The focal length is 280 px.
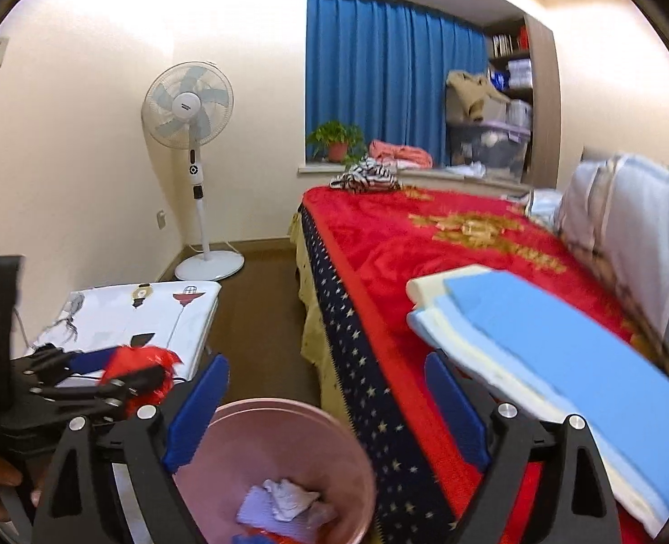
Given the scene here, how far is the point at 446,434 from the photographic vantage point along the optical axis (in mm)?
167

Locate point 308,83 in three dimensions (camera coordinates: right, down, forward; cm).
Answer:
(-18.5, -146.3, 178.1)

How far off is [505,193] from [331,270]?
1993 mm

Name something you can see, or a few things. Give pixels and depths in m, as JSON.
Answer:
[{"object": "bin", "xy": [281, 420], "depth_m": 0.339}, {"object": "standing fan", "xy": [188, 109], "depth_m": 0.929}, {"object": "red blanket", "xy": [415, 239], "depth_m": 0.510}, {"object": "red bag", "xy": [145, 364], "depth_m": 0.166}]

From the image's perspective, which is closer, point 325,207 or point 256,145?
point 325,207

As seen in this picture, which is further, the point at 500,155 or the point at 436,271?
the point at 500,155

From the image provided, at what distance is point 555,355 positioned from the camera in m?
0.182

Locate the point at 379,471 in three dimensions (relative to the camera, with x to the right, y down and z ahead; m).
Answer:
(0.046, 0.197, 0.222)

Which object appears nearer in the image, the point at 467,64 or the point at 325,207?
the point at 325,207

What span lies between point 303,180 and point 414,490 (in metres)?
1.582

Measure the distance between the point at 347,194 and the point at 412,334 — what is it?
706 millimetres

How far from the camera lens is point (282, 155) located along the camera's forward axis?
1455mm

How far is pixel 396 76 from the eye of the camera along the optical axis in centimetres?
185.6

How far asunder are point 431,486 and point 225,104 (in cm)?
139.4

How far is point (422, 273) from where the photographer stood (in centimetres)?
38.1

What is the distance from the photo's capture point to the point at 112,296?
529 millimetres

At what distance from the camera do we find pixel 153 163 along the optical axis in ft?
3.559

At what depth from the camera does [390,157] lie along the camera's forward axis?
64.67 inches
